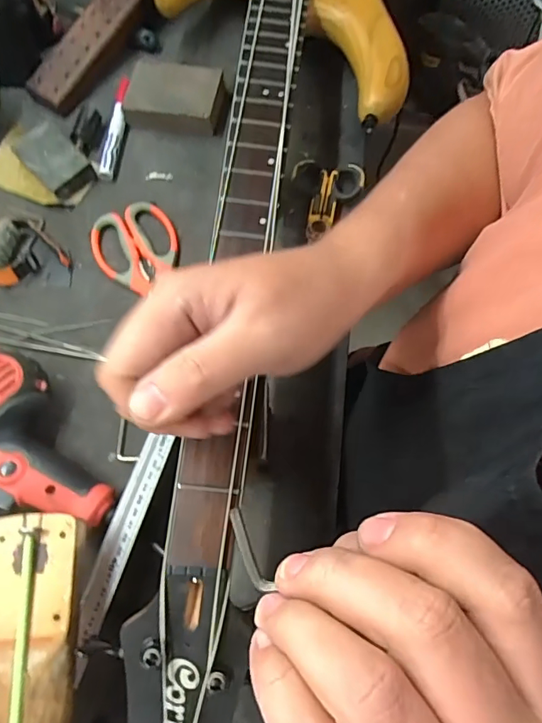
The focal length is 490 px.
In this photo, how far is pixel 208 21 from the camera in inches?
24.30

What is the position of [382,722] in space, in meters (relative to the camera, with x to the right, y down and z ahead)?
(0.028, 0.090, 0.114)

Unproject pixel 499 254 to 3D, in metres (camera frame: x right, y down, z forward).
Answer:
(0.130, -0.060, 0.280)

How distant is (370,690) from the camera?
0.384 ft

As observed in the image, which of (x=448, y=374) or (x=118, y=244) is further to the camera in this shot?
(x=118, y=244)

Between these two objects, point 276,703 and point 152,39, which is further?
point 152,39

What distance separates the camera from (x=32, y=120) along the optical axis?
614mm

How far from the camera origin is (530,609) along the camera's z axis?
0.127 m

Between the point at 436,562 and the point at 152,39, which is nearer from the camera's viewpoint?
the point at 436,562

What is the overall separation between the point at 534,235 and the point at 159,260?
0.348 meters

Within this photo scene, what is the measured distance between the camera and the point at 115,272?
496mm

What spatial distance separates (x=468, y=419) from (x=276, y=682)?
0.633 feet

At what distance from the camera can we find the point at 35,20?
0.616m

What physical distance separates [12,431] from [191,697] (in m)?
0.247

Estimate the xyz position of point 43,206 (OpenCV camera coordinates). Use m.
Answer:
(-0.240, -0.162, 0.541)

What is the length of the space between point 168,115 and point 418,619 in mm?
563

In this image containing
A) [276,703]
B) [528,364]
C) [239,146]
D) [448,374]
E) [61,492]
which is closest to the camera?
[276,703]

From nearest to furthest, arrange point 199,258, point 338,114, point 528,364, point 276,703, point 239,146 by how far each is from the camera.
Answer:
point 276,703 < point 528,364 < point 239,146 < point 199,258 < point 338,114

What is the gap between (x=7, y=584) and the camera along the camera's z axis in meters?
0.314

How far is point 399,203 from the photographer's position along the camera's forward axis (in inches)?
11.73

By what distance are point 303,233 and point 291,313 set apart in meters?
0.306

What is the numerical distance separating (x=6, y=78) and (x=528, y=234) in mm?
612

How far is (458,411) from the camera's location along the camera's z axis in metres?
0.290
